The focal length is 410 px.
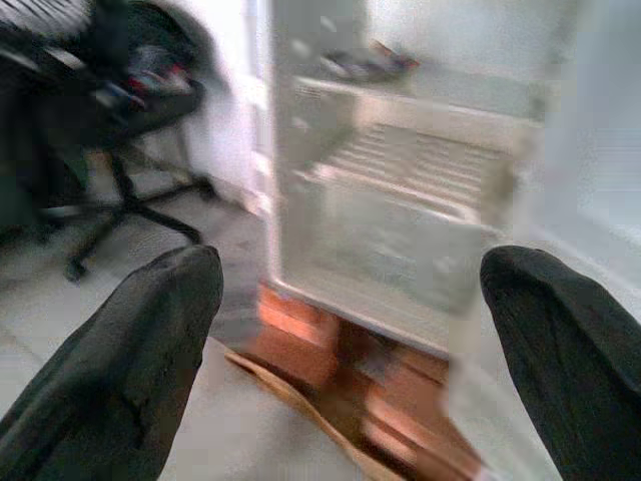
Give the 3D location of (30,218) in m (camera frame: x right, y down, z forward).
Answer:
(-0.710, -0.043, 0.992)

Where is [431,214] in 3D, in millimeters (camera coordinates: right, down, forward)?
(186, -36, 684)

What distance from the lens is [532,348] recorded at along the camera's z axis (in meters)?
0.078

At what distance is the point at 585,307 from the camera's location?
6.9 cm

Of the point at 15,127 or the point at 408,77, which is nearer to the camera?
the point at 408,77

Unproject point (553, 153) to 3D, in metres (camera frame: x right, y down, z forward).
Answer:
(0.195, -0.069, 0.339)

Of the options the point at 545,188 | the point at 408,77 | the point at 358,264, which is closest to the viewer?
the point at 545,188

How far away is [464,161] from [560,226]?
0.395 m

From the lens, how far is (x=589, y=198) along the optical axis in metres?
0.373

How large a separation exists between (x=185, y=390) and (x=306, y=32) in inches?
25.56

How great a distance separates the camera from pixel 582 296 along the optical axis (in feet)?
0.232

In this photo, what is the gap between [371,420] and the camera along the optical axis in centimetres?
73.1

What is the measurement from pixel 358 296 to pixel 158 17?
956 mm

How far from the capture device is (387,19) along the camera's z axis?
2.621 ft

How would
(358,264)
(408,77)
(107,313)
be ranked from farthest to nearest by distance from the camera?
1. (358,264)
2. (408,77)
3. (107,313)

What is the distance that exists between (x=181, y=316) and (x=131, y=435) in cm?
2.2

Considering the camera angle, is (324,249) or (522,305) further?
(324,249)

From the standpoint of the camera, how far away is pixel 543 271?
7.9 centimetres

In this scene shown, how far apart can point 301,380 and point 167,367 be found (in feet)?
2.772

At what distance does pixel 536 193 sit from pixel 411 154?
427 millimetres

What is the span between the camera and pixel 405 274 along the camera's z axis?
795 mm

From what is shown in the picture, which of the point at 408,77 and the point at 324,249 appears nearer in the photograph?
the point at 408,77

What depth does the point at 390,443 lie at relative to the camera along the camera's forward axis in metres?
0.729
